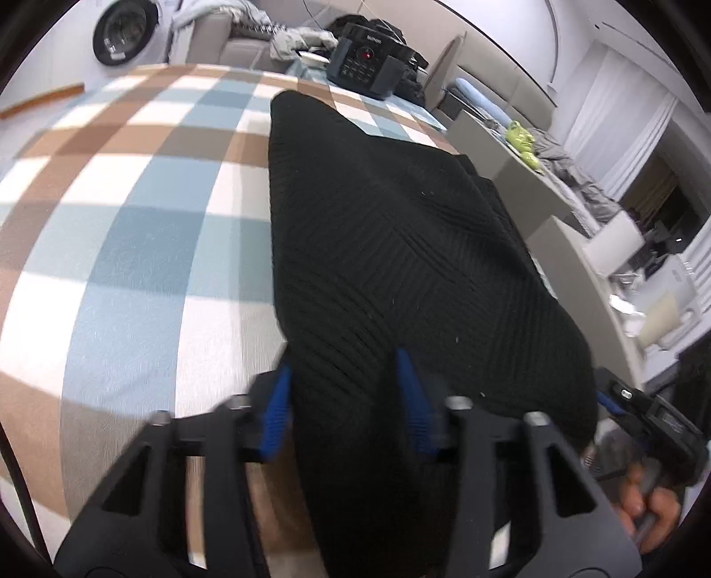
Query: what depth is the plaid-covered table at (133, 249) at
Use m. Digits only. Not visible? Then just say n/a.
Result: 0.118
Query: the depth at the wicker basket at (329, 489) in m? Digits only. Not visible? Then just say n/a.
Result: n/a
